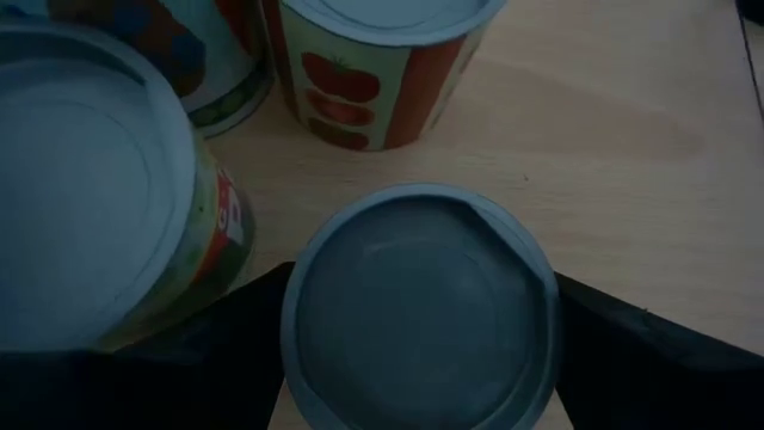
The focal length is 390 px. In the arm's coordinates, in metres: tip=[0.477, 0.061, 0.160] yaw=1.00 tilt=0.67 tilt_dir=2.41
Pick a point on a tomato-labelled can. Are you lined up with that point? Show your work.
Tomato-labelled can: at (373, 55)
Going straight down, the gripper lands at: (420, 285)
Offset right in the picture ≈ -0.017 m
Offset up in the picture ≈ 0.045 m
Picture right, in the arm's axes = (cos(yaw), sin(yaw)) = (cos(1.00), sin(1.00)) = (0.540, 0.841)
Picture up, in the arm's axes = (-sin(yaw), cos(yaw)) = (-0.841, 0.540)
Move = offset right × picture right + offset up × picture up = -0.017 × (0.540, 0.841) + 0.045 × (-0.841, 0.540) = (-0.047, 0.010) m
Target = tip + move = (0.477, 0.061) + (-0.047, 0.010) = (0.430, 0.071) m
Length of the move = √((-0.047)² + 0.010²) = 0.048 m
Lined up (within 0.02 m)? 0.048 ≥ 0.02, so no
